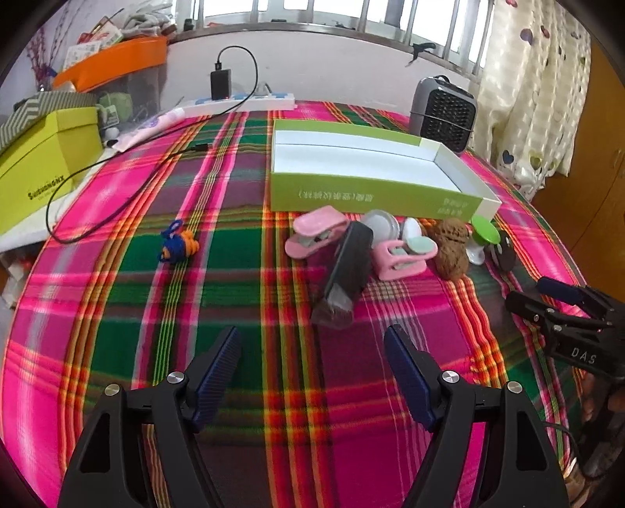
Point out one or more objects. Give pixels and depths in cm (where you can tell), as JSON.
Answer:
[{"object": "barred window", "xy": [343, 15]}, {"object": "black case", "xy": [347, 269], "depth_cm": 13.0}]

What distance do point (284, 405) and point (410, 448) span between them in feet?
0.236

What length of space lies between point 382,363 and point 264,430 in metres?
0.072

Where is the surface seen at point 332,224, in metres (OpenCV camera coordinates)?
(0.013, -0.026, 0.154)

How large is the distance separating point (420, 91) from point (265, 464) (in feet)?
1.522

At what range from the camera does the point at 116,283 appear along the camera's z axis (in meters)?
0.131

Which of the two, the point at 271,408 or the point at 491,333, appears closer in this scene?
the point at 271,408

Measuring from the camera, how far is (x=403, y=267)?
0.522ft

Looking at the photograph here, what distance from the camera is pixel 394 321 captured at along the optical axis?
5.55 inches

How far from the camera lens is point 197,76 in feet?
1.369

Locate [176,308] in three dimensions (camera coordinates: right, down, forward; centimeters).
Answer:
(-8.3, 2.6, 12.8)

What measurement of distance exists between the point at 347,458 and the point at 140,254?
19.0cm

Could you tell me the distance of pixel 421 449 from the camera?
0.303 ft

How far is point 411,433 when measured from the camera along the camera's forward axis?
98mm

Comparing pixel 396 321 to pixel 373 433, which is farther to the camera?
pixel 396 321

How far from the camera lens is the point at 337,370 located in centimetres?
12.0

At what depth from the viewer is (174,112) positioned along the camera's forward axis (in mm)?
310

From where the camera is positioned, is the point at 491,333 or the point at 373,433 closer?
the point at 373,433
